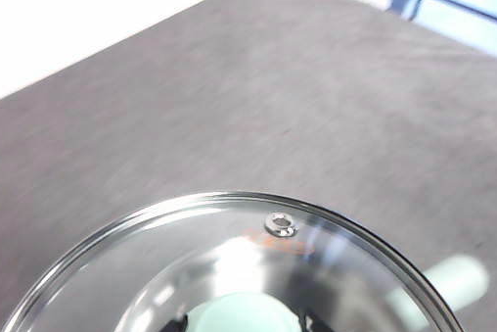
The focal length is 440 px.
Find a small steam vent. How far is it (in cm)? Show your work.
Pixel: (281, 223)
Edges: (264, 225), (294, 225)
Size in pixels = 294 - 264 = 30 px
Physical size ≈ 1.2 cm
Distance from the camera = focal length × physical size / size in pixels = 440 × 1.2 / 30 = 17.6 cm
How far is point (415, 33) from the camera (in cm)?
70.3
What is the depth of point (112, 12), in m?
0.595
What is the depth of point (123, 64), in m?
0.601
